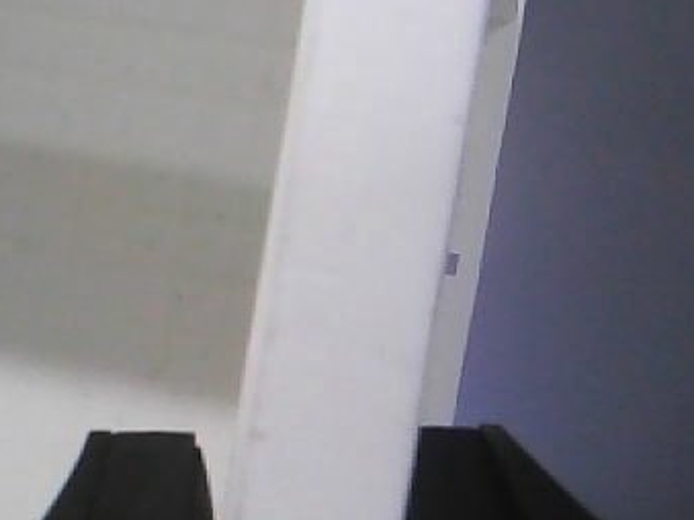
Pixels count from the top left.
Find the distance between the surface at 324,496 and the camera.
About 87 millimeters from the camera.
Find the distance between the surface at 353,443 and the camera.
About 87 millimeters from the camera.
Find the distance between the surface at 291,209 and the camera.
About 89 millimeters from the camera.
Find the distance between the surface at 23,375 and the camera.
About 353 millimeters from the camera.
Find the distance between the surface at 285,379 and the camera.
About 88 millimeters from the camera.
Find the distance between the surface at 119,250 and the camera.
About 358 millimeters from the camera.
